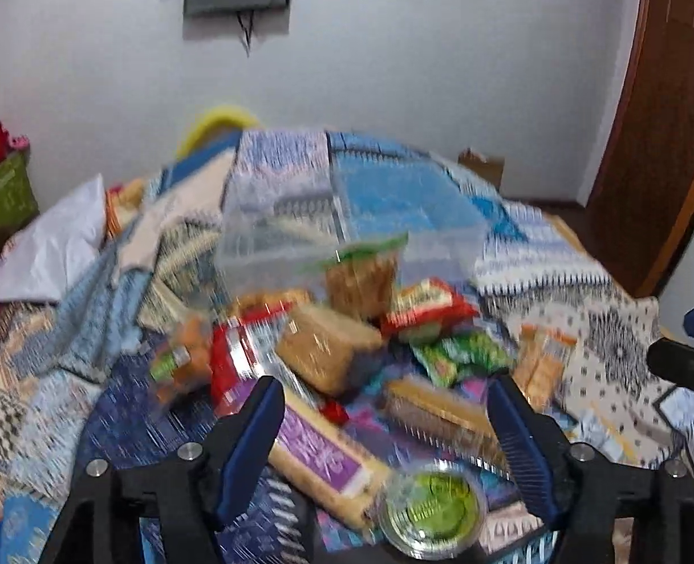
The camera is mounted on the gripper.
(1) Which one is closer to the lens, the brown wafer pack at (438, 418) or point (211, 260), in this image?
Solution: The brown wafer pack at (438, 418)
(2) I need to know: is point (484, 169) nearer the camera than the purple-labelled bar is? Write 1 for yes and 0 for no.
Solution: 0
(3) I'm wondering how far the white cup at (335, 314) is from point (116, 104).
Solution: I don't see any white cup in this image.
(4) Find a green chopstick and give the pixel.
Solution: I can't spot any green chopstick.
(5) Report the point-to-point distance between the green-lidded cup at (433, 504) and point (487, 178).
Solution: ~143.1 centimeters
